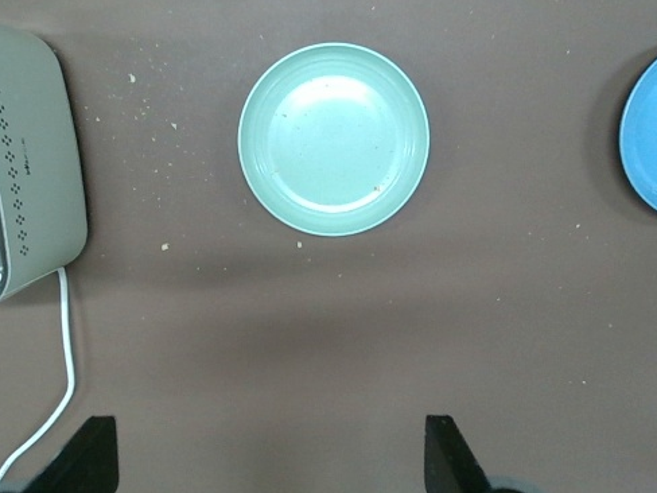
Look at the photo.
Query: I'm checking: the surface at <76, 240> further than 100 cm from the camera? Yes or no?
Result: No.
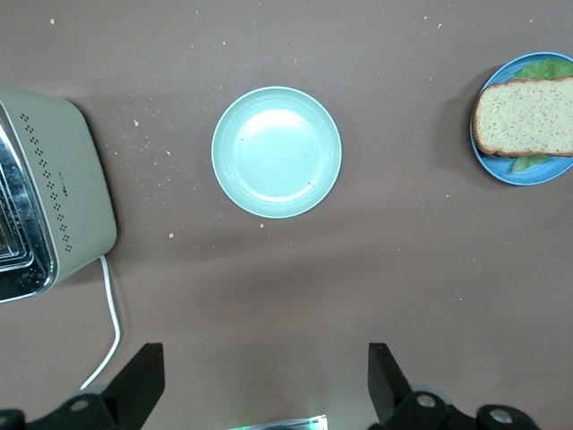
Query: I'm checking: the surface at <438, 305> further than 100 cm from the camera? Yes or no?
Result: No.
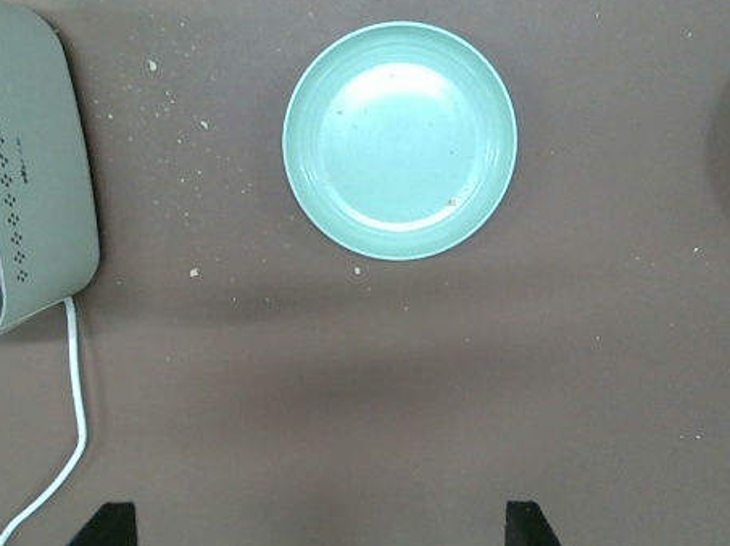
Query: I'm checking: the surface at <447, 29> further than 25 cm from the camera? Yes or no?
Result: Yes.
